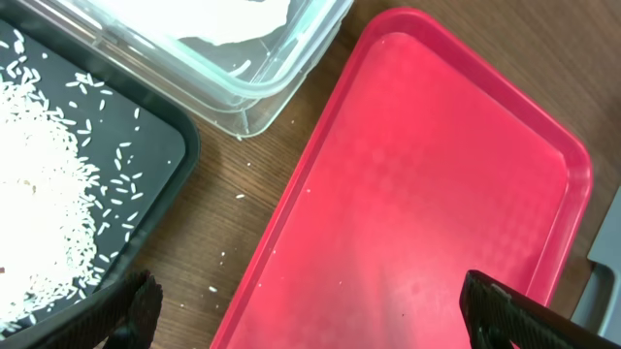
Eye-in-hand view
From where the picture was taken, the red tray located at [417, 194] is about 27.6 centimetres away.
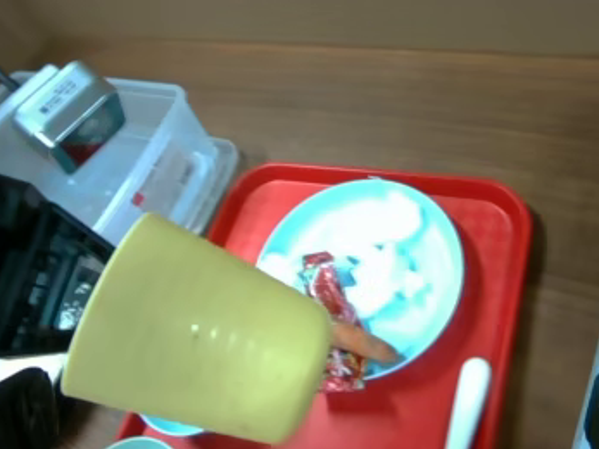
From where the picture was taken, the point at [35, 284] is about 24.2 centimetres away.
